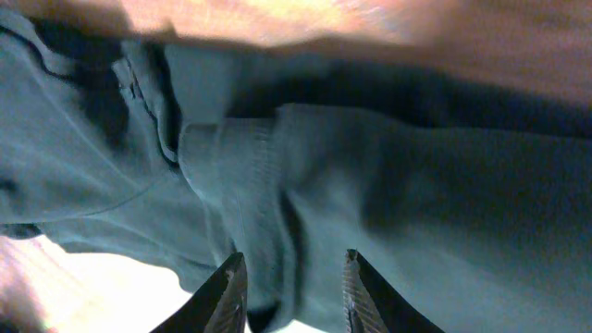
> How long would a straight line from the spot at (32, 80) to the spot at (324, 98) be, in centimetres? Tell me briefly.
Going straight from the spot at (32, 80) to the spot at (324, 98) covers 15.5cm.
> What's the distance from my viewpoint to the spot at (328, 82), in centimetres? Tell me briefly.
The estimated depth of the spot at (328, 82) from the camera is 13.9cm.
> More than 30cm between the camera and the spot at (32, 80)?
No.
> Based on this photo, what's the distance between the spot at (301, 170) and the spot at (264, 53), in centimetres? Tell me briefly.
Measured in 3D, the distance from the spot at (301, 170) to the spot at (264, 53) is 6.3cm.
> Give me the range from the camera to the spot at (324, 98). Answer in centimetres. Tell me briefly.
Looking through the camera, the spot at (324, 98) is about 14.1cm away.
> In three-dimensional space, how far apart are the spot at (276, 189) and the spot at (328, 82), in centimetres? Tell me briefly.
The actual distance between the spot at (276, 189) and the spot at (328, 82) is close to 5.5cm.
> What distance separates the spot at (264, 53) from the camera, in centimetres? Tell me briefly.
The distance from the camera to the spot at (264, 53) is 14.7cm.
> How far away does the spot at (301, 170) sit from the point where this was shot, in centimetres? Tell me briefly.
The spot at (301, 170) appears at a camera distance of 12.8cm.
